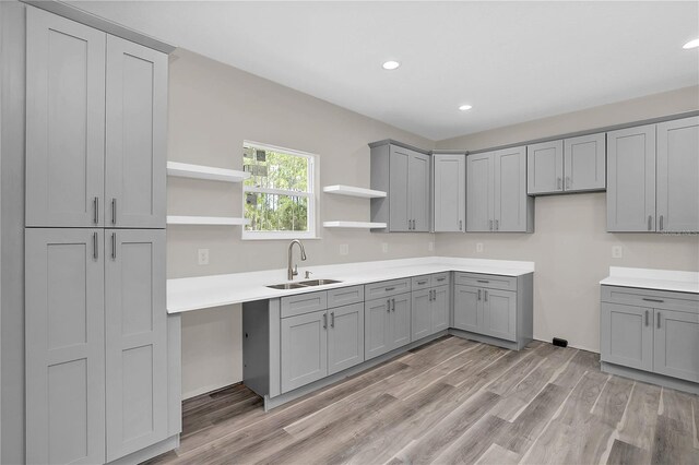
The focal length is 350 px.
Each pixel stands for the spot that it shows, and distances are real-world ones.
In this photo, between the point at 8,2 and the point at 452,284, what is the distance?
4415 mm

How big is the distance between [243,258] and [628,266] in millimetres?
3952

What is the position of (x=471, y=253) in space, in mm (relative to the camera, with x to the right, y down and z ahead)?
(1738, 304, 4945)

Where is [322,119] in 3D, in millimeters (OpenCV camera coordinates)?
(-289, -1222, 3744)

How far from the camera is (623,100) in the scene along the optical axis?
372 centimetres

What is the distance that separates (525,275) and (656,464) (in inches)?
90.2

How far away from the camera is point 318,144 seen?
12.1 ft

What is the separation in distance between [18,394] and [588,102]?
5.17m

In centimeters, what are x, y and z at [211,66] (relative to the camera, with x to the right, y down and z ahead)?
(-115, -138, 288)

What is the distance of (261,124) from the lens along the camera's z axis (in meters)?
3.21

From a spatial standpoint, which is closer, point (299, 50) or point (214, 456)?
point (214, 456)

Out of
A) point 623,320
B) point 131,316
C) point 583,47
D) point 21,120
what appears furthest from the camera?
point 623,320

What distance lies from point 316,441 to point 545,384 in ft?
6.98

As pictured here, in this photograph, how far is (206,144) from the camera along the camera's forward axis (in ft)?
9.37

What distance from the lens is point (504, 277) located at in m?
3.99

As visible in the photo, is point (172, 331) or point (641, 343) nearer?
point (172, 331)

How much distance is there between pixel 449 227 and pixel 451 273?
644mm

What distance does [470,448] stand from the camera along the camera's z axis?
2.18m

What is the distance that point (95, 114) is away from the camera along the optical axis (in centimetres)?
186

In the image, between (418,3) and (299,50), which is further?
(299,50)

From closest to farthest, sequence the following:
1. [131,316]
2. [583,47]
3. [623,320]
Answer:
[131,316] → [583,47] → [623,320]

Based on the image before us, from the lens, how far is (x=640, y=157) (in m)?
3.37

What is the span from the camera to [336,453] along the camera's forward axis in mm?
2115
